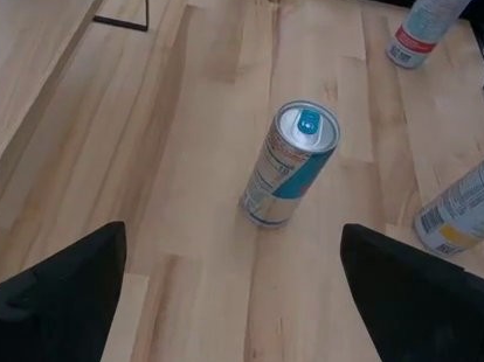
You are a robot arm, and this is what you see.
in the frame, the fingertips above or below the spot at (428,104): Below.
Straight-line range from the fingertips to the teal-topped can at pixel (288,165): 8 in.
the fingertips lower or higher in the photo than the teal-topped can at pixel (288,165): Lower.
